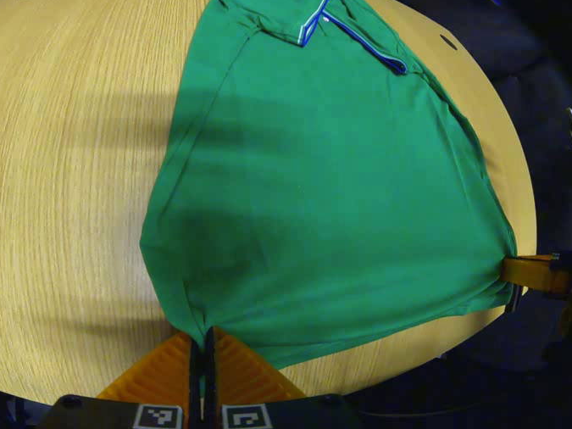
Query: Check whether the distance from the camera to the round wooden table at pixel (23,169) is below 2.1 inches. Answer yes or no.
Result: No.
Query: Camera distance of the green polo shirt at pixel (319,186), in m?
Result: ~0.195 metres.
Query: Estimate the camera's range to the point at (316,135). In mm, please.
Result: ~199 millimetres.
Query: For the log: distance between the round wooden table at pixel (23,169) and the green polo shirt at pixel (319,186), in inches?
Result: ~8.6 inches.
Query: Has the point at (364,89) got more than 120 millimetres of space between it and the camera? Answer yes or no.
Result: Yes.
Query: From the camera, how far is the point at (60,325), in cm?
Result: ~12.3 centimetres.
